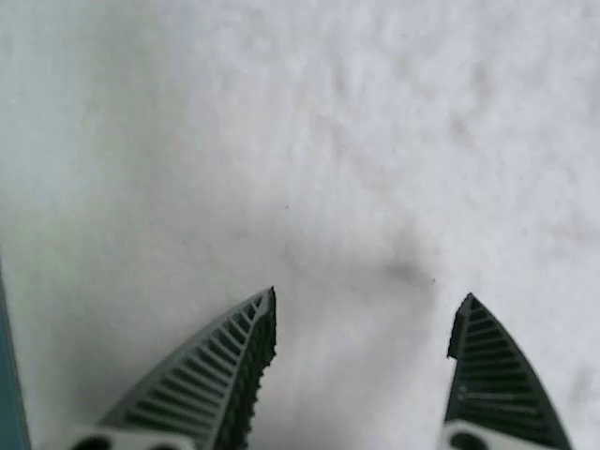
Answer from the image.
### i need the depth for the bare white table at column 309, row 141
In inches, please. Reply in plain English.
Somewhere near 5.5 in.

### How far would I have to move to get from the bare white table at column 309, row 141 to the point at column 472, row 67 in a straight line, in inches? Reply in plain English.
Around 2.1 in.

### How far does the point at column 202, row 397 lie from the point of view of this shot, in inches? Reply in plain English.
It's about 3.4 in away.

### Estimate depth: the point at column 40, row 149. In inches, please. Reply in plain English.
6.5 in or so.

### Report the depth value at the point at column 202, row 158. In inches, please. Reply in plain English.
5.9 in from the camera.

